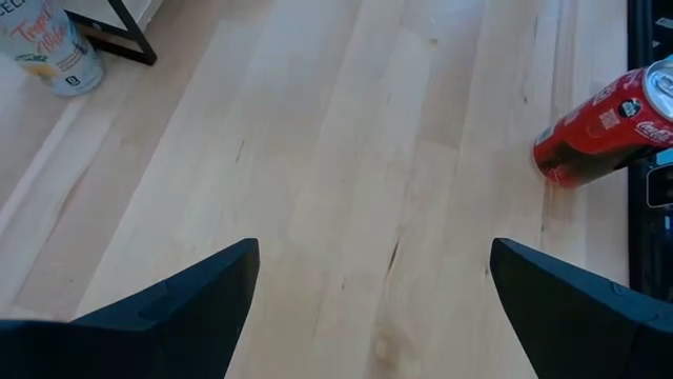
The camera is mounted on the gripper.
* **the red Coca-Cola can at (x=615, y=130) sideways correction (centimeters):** right by 20.3
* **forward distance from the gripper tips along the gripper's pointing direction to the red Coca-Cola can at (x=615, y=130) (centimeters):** 16.5
